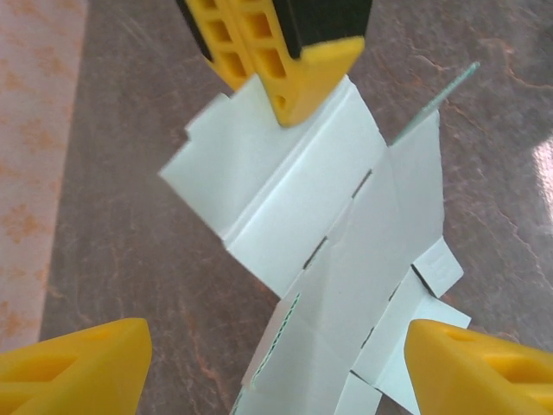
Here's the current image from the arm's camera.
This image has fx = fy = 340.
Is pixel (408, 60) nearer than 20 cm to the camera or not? no
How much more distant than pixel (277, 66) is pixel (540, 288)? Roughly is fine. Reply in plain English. Relative to the camera, pixel (540, 288) is deeper than pixel (277, 66) by 17 cm.
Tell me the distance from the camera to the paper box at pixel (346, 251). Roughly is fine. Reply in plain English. From the viewpoint of this photo, the paper box at pixel (346, 251) is 19 cm away.
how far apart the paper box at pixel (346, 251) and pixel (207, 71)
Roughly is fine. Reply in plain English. A straight line from the paper box at pixel (346, 251) to pixel (207, 71) would be 40 cm long.
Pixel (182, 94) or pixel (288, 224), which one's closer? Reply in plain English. Of the two, pixel (288, 224) and pixel (182, 94), the one nearest the camera is pixel (288, 224).
